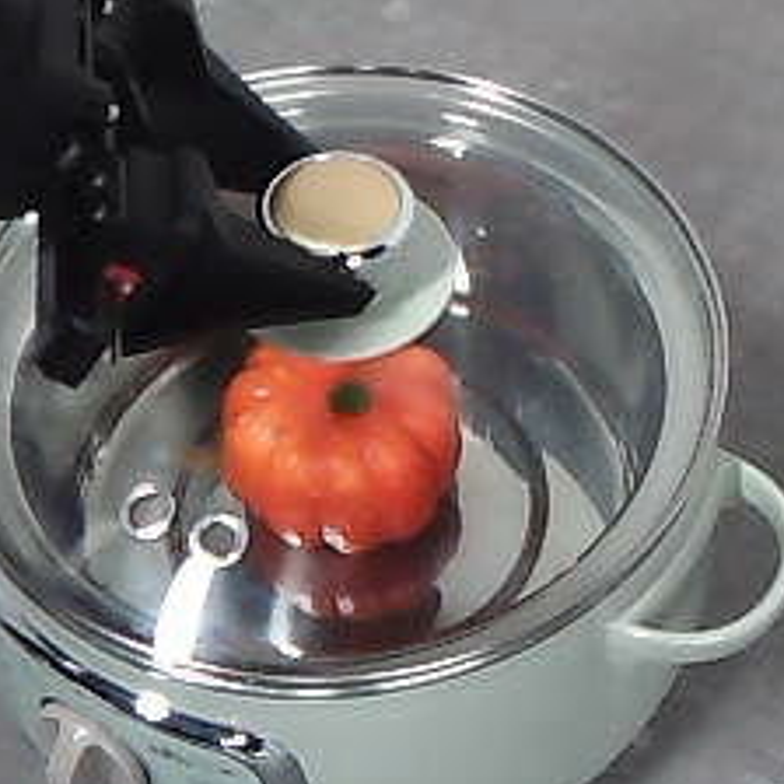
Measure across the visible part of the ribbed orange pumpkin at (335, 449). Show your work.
Actual size ≈ 8.1 cm
Edge pixels: (218, 449), (460, 449)
Size in the image = 460 − 218 = 242 px
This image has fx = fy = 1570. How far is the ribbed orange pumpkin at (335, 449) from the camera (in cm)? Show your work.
Depth = focal length × actual size ÷ size in the image = 1570 × 8.1 ÷ 242 = 52.5 cm
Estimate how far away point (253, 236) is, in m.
0.425
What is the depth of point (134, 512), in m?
0.550
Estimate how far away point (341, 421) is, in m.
0.513
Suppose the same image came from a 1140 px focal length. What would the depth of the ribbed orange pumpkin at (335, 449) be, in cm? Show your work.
Depth = focal length × actual size ÷ size in the image = 1140 × 8.1 ÷ 242 = 38.2 cm
